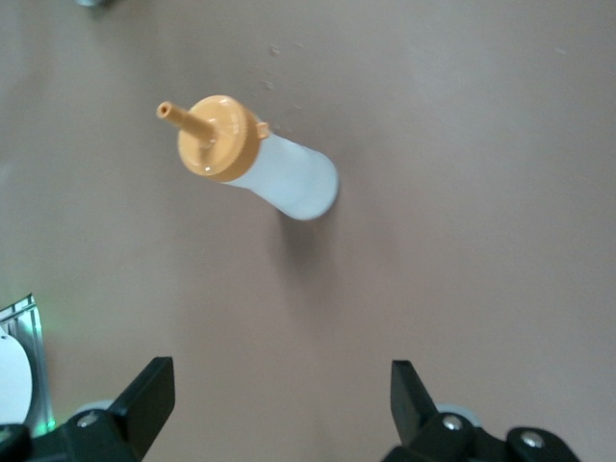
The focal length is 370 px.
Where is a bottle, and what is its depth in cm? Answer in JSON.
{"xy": [225, 146], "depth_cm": 22.5}
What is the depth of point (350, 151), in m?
0.365
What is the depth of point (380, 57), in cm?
36.3
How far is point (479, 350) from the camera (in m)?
0.303
